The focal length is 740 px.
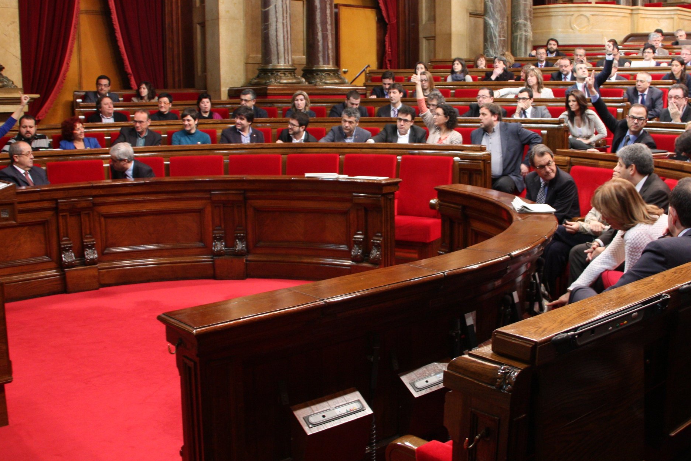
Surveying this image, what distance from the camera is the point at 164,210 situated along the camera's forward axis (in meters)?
5.11

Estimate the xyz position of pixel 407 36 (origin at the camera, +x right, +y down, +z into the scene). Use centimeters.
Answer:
(123, -384, 1440)

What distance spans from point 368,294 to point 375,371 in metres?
0.28

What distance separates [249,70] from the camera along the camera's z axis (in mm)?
10947

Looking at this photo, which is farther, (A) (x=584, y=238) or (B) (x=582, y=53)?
(B) (x=582, y=53)

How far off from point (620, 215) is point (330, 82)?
7883 mm

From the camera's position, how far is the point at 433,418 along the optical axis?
253 cm

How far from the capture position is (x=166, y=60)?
36.9 ft

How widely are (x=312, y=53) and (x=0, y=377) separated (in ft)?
26.8

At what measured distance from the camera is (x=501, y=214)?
3.71m

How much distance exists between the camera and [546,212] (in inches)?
137

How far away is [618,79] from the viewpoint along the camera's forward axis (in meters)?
9.06

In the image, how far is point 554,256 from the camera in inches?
168

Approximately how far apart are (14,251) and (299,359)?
3258 millimetres

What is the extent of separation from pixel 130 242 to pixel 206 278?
0.56 meters

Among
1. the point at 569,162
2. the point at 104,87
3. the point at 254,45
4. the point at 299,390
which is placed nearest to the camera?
the point at 299,390

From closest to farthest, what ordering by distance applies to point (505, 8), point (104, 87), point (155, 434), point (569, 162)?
point (155, 434), point (569, 162), point (104, 87), point (505, 8)

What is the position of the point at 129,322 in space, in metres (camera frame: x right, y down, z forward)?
(-1.22, 0.52, 4.29)

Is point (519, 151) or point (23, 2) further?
point (23, 2)

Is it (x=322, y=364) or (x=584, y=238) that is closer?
(x=322, y=364)

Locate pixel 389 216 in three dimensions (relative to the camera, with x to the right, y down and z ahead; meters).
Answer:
(0.29, -0.09, 4.78)

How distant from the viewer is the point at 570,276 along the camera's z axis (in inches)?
160

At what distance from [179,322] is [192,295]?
2.97 meters
